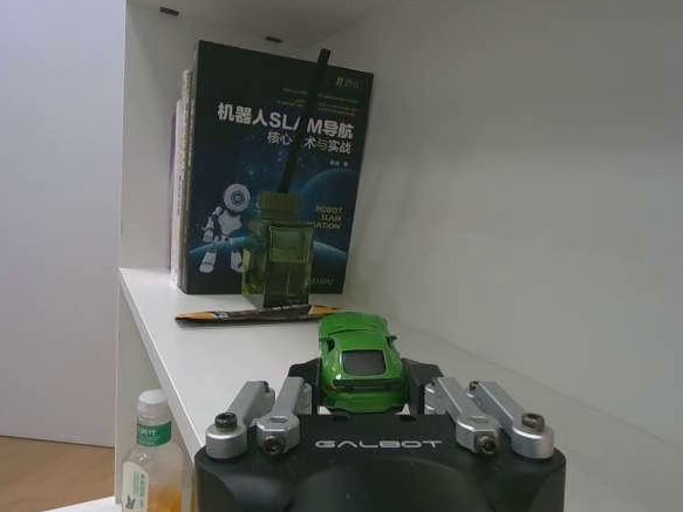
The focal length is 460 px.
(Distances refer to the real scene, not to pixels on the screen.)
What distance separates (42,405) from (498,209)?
187.1 cm

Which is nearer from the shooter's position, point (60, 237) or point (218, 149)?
point (218, 149)

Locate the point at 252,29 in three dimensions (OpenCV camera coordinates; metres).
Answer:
(-0.119, -0.302, 0.617)

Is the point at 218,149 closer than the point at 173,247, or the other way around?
the point at 218,149

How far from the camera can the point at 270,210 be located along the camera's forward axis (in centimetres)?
45.7

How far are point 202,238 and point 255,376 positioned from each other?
23.7 cm

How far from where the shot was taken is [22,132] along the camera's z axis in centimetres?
147.0

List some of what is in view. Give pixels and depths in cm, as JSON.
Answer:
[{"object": "tiny green toy car", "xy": [357, 357], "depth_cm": 19.7}, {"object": "green diffuser bottle", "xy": [278, 258], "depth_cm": 43.4}]

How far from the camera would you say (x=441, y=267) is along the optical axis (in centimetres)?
41.9

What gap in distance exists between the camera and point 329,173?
52.8 cm

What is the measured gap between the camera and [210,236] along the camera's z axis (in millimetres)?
492

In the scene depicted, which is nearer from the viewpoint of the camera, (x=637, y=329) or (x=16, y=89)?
(x=637, y=329)

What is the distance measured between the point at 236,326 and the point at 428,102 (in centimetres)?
27.3

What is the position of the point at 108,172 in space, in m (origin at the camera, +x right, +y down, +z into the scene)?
(-0.792, -0.282, 1.557)

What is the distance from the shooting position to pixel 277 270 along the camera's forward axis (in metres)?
0.43

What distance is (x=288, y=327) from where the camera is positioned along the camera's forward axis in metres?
0.41

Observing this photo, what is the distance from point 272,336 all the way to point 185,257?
168mm

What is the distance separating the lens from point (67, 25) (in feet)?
4.65
